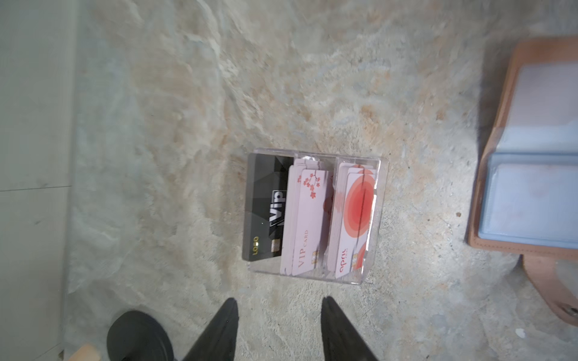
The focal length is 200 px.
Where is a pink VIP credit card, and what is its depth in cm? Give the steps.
Position in the image: (316, 181)
Opposite edges: (310, 270), (316, 170)
Size in pixels = √((316 − 310)² + (270 − 170)²) = 100 px
Real size ≈ 8.3 cm
Depth = focal length × real size ÷ size in pixels = 200 × 8.3 ÷ 100 = 16.6 cm
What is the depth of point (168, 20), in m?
0.23
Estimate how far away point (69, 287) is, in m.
0.32
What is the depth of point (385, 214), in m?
0.20
